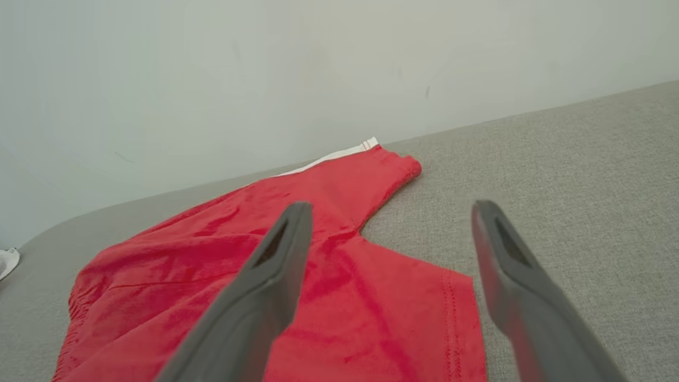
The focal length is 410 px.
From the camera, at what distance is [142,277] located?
325mm

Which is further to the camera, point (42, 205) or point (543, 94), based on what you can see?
point (42, 205)

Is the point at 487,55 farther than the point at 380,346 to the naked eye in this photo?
Yes

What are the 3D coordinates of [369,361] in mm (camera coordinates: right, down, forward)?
(17, 94, 226)

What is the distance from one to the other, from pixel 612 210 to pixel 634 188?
30 mm

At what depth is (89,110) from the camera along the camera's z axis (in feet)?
2.448

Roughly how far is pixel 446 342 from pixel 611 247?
0.389 ft

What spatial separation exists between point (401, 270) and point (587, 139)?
215 mm

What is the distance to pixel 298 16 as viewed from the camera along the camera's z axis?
568 millimetres

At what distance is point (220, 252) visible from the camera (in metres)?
0.336

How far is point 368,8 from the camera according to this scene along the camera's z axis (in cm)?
53.8

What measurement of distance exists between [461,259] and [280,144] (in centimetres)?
48.0

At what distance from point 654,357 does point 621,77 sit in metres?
0.472

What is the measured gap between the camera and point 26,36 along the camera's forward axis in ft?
2.284

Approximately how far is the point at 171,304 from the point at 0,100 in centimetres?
71.7

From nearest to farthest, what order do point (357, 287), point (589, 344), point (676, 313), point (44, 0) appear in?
point (589, 344) → point (676, 313) → point (357, 287) → point (44, 0)

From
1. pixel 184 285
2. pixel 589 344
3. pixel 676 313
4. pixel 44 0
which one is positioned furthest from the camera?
pixel 44 0

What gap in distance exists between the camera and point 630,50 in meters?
0.478

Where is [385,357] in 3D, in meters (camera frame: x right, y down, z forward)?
(0.025, 0.091, 0.223)

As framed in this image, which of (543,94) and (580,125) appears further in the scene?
(543,94)

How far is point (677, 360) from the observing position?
0.546 ft

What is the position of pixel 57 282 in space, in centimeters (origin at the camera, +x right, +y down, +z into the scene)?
(-28.2, 9.1, 45.0)

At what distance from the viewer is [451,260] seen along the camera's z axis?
262 millimetres
